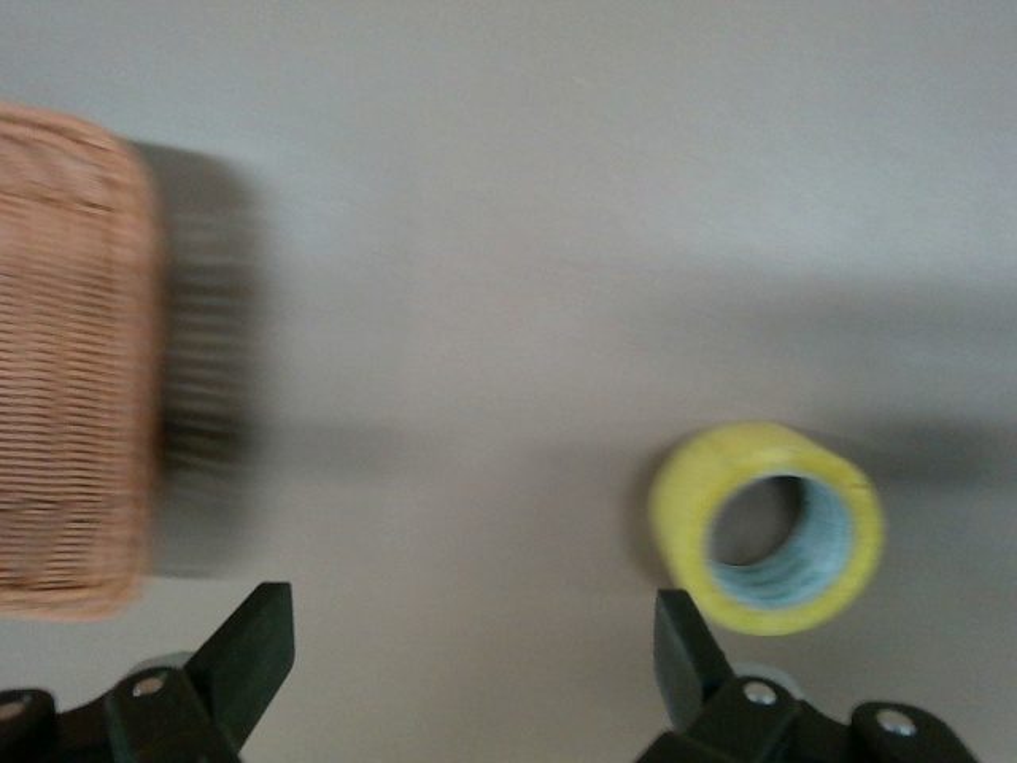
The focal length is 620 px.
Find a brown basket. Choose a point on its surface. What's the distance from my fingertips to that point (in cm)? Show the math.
Where the fingertips would meet: pixel (474, 621), depth ≈ 16.4 cm
Brown basket: pixel (80, 234), depth ≈ 32.9 cm
Forward = object depth - fingertip depth = 32.9 - 16.4 = 16.5 cm
Right of the fingertips ≈ -22.3 cm
Down from the fingertips ≈ -14.5 cm
Total distance = √(forward² + right² + down²) = √(16.5² + (-22.3)² + (-14.5)²) = 31.3 cm
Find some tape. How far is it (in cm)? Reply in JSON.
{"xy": [814, 576], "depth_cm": 33.1}
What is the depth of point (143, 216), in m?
0.28
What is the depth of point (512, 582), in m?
0.37
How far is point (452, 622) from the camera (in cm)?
37.9
